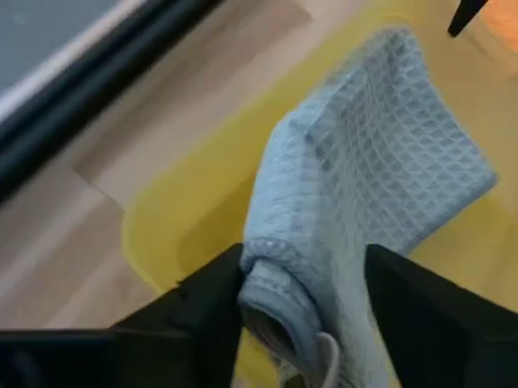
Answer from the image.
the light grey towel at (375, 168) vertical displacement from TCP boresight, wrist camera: up 1.1 cm
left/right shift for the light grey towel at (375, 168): right 3.7 cm
